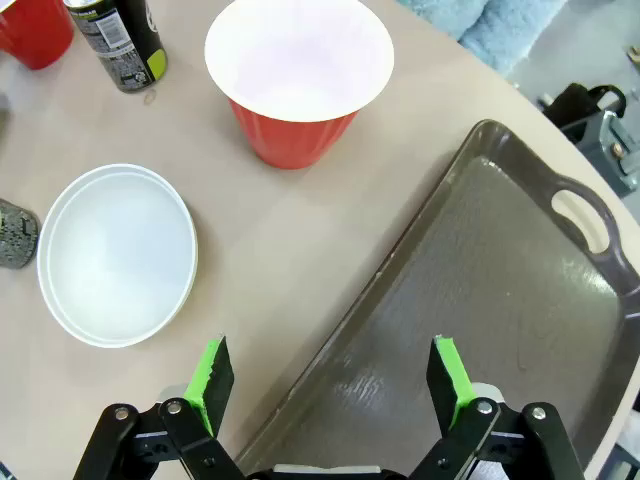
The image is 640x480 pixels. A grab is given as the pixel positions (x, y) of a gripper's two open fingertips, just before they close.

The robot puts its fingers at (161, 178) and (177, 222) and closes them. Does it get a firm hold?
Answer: No

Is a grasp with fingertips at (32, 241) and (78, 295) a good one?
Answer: No

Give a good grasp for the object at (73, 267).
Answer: [[140, 215], [158, 168]]

